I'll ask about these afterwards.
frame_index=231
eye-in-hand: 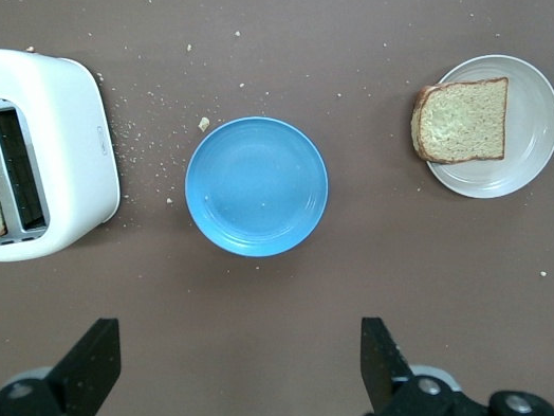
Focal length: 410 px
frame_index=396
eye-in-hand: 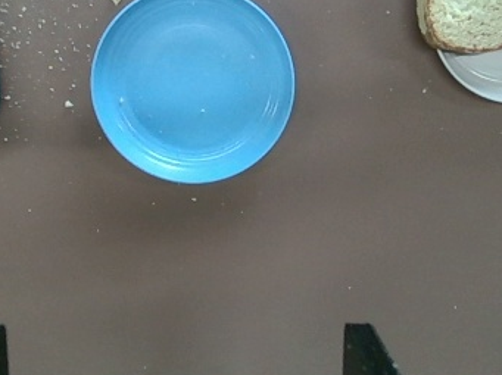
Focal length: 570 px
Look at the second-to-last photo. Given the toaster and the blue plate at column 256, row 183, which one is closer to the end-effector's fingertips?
toaster
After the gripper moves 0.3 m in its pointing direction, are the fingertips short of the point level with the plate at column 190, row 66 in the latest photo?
yes
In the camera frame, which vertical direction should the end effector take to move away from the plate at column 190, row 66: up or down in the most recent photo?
down
